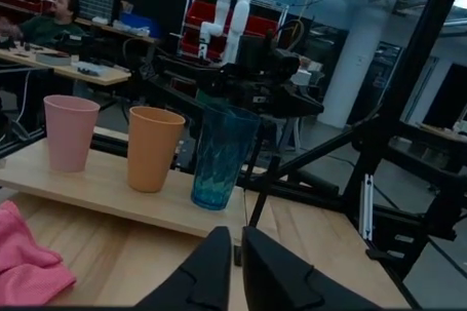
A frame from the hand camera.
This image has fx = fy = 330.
Prompt: How long is it, the orange-brown cup at pixel x=154, y=123 in m? Number only.
Response: 0.134

Prompt: What size is the pink cup at pixel x=70, y=111 along its longest edge in m? Number only.
Response: 0.125

Prompt: Wider than 0.046 meters? I mean the orange-brown cup at pixel x=154, y=123. (Y/N)
Response: Y

Prompt: How far into the scene is the orange-brown cup at pixel x=154, y=123, counting from the camera in m? Number only.
Response: 0.474

Prompt: Any idea how wide the pink cup at pixel x=70, y=111 is in m? Number only.
Response: 0.066

